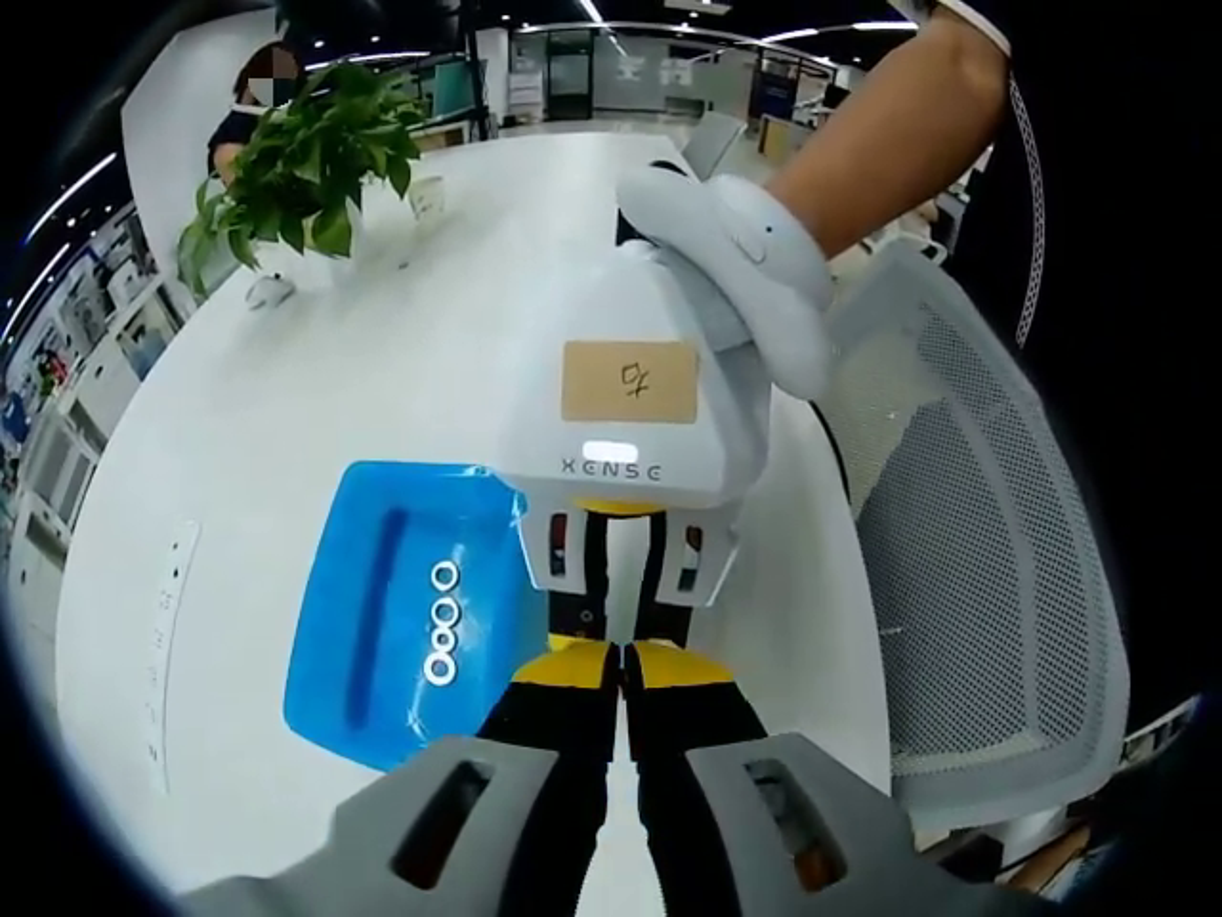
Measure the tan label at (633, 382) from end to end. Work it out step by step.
Actual size ≈ 2.5 cm
Edge pixels: (564, 381), (696, 383)
Size in pixels = √((696 − 564)² + (383 − 381)²) = 132 px
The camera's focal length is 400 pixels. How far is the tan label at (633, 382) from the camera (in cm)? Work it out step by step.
Depth = focal length × actual size / size in pixels = 400 × 2.5 / 132 = 7.6 cm
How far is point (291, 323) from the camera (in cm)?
40.0
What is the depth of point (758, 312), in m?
0.072
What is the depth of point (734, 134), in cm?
67.5
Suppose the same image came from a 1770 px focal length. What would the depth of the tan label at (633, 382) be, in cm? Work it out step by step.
Depth = focal length × actual size / size in pixels = 1770 × 2.5 / 132 = 33.5 cm
